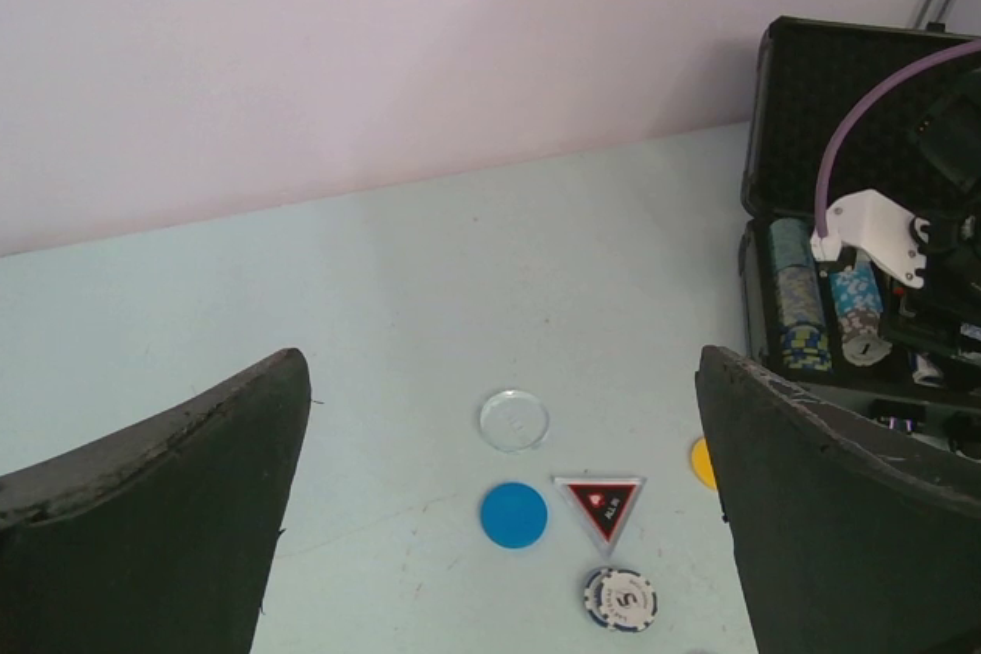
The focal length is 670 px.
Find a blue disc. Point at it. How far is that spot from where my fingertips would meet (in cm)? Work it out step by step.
Where the fingertips would meet: at (501, 363), depth ≈ 14.9 cm
Blue disc: at (512, 514), depth ≈ 49.8 cm
Forward = object depth - fingertip depth = 49.8 - 14.9 = 34.9 cm
Right of the fingertips ≈ 0.4 cm
Down from the fingertips ≈ 15.5 cm
Total distance = √(forward² + right² + down²) = √(34.9² + 0.4² + 15.5²) = 38.2 cm
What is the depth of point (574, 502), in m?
0.508
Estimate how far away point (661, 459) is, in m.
0.537
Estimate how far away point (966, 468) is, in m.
0.080
